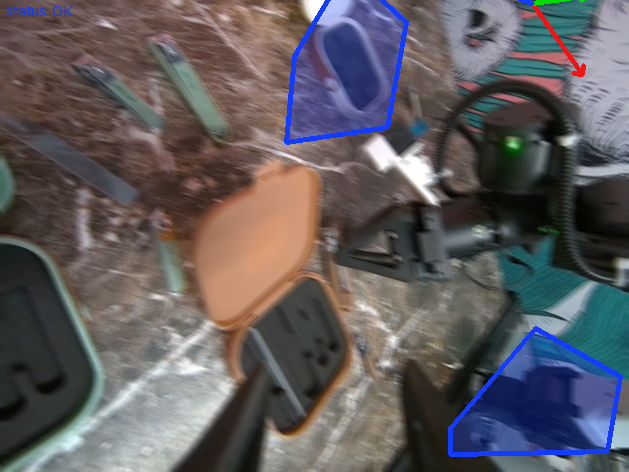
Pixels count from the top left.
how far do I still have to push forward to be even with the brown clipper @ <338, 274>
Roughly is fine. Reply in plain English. 0.18 m forward.
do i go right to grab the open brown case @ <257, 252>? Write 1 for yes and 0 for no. 0
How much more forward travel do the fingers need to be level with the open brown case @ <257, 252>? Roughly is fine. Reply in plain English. Around 0.11 m to go.
